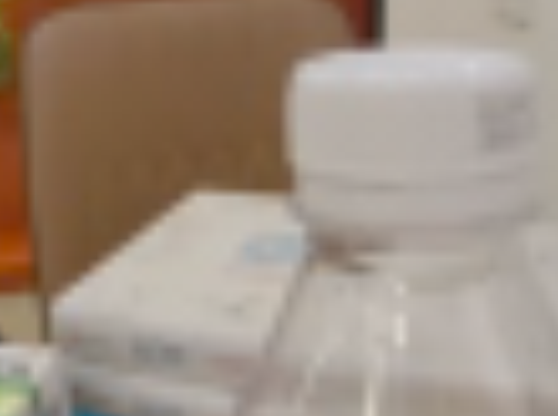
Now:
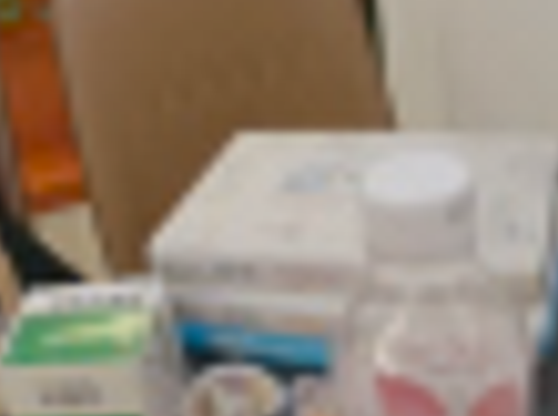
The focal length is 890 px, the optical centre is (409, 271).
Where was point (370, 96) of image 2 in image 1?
hidden
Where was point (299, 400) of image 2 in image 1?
out of view
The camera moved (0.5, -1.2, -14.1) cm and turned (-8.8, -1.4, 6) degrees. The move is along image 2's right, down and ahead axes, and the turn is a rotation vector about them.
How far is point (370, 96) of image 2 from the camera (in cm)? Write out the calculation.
Match in image 1: hidden, so can't triangulate
Estimated depth ≈ 114.3 cm
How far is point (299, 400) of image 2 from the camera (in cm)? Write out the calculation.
Match in image 1: out of view, so can't triangulate
Estimated depth ≈ 50.5 cm
